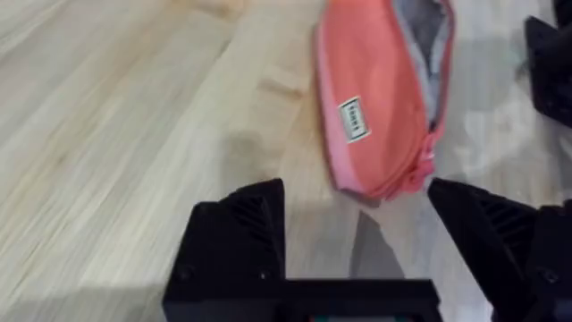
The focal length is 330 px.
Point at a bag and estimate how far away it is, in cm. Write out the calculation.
Location: (375, 116)
Edges: (321, 102), (445, 102)
Apparent span = 445 − 321 = 124 px
True span ≈ 10.6 cm
Distance from the camera = focal length × true span / apparent span = 330 × 10.6 / 124 = 28.2 cm
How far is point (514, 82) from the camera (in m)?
0.44
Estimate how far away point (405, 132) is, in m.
0.25
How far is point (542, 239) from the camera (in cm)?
14.3
